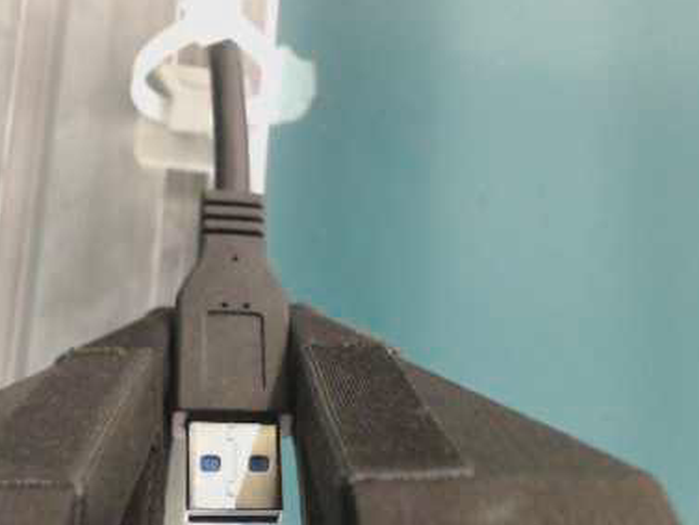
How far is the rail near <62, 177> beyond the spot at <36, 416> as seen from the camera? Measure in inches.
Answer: 4.8 inches.
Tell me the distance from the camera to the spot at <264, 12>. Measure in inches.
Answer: 9.8 inches.
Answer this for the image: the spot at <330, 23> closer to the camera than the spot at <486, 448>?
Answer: No.
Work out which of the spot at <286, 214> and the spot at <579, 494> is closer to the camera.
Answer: The spot at <579, 494>.
